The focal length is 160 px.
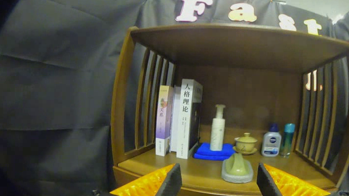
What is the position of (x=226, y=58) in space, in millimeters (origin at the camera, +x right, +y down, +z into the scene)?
(169, -154, 507)

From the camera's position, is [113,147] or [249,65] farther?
[249,65]

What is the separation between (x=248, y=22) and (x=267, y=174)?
136.5cm

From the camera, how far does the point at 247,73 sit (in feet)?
1.931

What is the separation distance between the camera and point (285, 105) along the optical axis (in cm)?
51.5

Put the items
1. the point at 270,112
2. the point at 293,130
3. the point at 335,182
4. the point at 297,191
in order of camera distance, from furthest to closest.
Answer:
the point at 270,112
the point at 293,130
the point at 335,182
the point at 297,191

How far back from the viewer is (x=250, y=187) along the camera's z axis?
26.0 cm

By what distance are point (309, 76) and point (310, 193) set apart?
0.598 meters

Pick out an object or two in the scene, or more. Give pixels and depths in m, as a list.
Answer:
- small white-and-blue bottle (270, 143): 0.443 m
- folded blue cloth (210, 154): 0.444 m
- wooden cabinet (235, 131): 0.577 m
- scrub brush (237, 170): 0.296 m

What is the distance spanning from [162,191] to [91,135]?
851mm

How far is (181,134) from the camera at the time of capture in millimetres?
451

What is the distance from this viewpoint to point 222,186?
0.278 metres

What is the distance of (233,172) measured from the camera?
297 millimetres

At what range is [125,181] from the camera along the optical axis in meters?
0.332

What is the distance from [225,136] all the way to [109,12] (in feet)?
3.760

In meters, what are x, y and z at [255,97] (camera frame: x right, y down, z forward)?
(0.308, -0.006, 0.566)

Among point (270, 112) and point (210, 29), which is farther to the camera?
point (270, 112)

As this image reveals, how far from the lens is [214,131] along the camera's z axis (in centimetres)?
50.6
